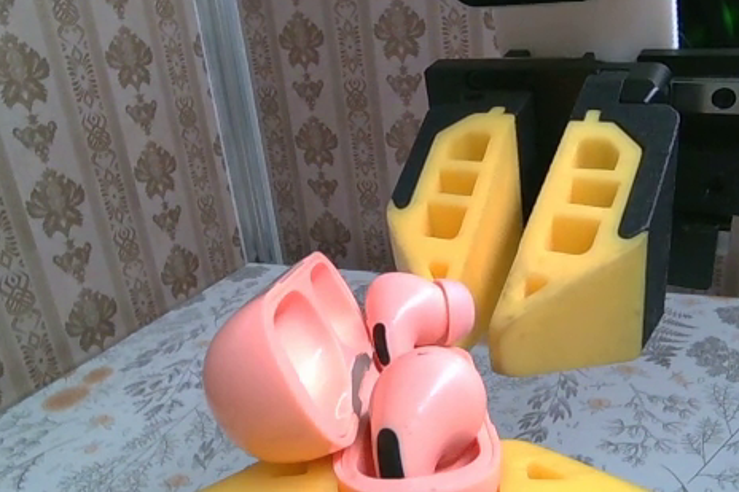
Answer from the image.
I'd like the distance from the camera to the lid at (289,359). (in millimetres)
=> 69 millimetres
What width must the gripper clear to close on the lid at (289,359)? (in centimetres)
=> 2.1 centimetres
